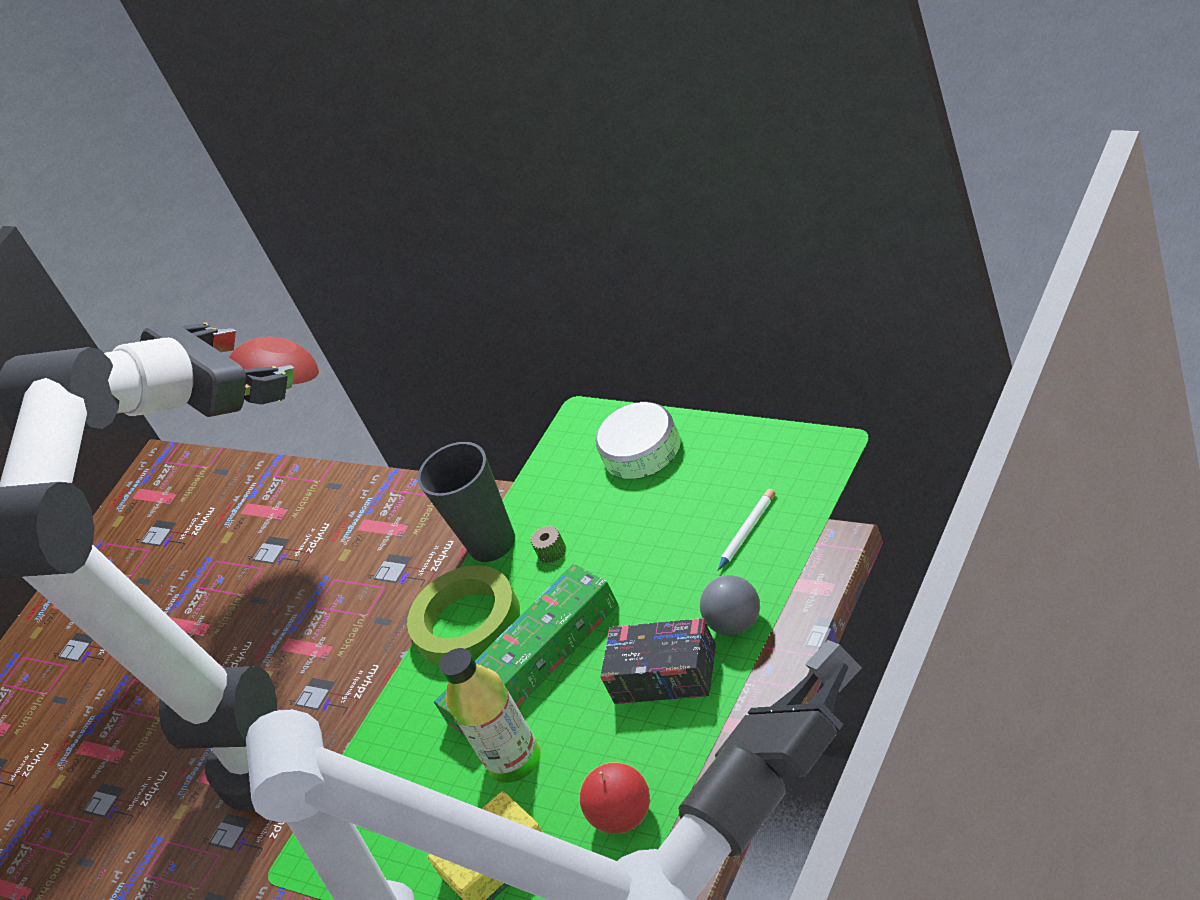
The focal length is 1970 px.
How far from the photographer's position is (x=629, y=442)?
202.9cm

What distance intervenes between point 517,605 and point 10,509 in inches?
21.80

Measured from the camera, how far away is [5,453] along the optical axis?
7.149 feet

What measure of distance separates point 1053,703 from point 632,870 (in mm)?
325

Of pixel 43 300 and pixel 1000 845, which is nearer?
pixel 1000 845

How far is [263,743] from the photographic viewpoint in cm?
145.8

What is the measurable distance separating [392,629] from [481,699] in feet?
0.942

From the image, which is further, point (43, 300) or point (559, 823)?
point (43, 300)

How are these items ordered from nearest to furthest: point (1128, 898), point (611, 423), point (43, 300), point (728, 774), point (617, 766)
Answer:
point (728, 774)
point (1128, 898)
point (617, 766)
point (611, 423)
point (43, 300)

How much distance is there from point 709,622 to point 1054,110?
226.7 cm

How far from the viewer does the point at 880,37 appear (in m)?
1.858

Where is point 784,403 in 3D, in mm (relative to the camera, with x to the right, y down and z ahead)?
(218, -55, 2328)

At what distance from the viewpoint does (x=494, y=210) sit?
7.508 ft

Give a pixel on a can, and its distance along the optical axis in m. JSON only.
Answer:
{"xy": [637, 440], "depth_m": 2.028}

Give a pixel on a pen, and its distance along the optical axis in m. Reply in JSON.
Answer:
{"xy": [746, 528], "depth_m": 1.926}

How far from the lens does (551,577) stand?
1.980 m

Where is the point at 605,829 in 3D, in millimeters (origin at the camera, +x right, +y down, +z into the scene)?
(5, 328, 1703)

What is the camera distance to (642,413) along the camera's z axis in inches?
80.88

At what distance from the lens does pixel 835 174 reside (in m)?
2.015
